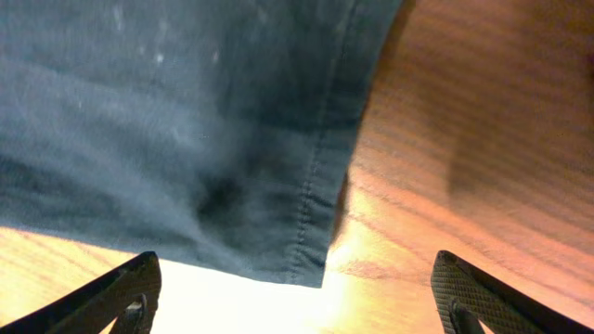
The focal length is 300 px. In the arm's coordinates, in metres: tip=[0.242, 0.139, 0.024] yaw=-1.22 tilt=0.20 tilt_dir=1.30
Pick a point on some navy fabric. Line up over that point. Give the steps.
Navy fabric: pixel (182, 102)
Going straight down, the gripper lands at: (308, 221)
Gap right in the picture ≈ -0.051 m
Gap up in the picture ≈ 0.050 m
Picture right, in the arm's axes = (cos(yaw), sin(yaw)) = (cos(-1.22), sin(-1.22)) = (0.344, -0.939)
Picture up, in the arm's axes = (-sin(yaw), cos(yaw)) = (0.939, 0.344)
Move = gap right × picture right + gap up × picture up = -0.051 × (0.344, -0.939) + 0.050 × (0.939, 0.344) = (0.029, 0.065) m
New position = tip + move = (0.242, 0.139) + (0.029, 0.065) = (0.271, 0.204) m
Length of the move = √(0.029² + 0.065²) = 0.071 m
Lined up already (within 0.02 m)? 0.071 ≥ 0.02, so no
